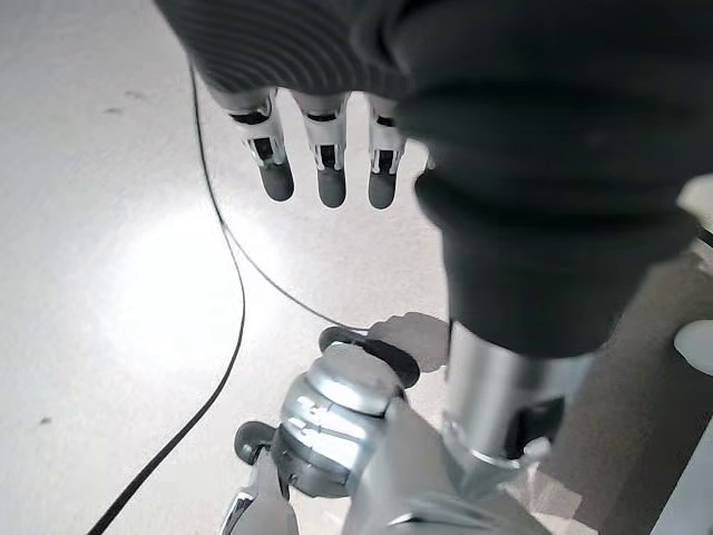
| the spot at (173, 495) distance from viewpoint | 0.592 meters. |
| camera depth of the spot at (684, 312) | 0.683 meters. |
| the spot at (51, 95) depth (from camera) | 0.574 meters. |
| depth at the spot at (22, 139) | 0.573 meters. |
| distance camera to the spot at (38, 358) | 0.574 meters. |
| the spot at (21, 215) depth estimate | 0.573 meters. |
